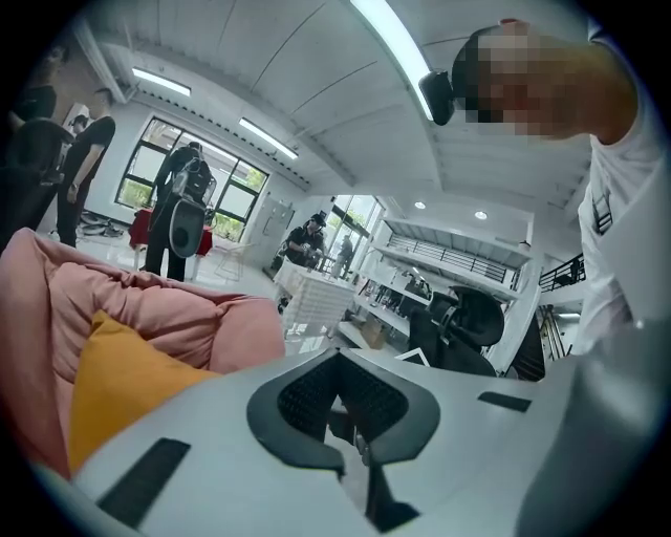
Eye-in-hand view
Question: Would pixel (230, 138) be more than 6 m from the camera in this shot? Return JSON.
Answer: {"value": false}

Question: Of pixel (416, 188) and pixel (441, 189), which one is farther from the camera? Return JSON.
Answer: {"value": "pixel (416, 188)"}

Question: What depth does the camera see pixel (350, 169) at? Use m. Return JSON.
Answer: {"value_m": 2.97}

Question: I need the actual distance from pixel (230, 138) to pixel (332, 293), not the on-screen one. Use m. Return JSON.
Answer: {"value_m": 4.35}

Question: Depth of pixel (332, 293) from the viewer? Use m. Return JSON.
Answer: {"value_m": 1.86}

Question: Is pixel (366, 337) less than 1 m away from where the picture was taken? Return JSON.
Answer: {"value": false}

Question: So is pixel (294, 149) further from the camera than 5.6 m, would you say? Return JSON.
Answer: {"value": false}

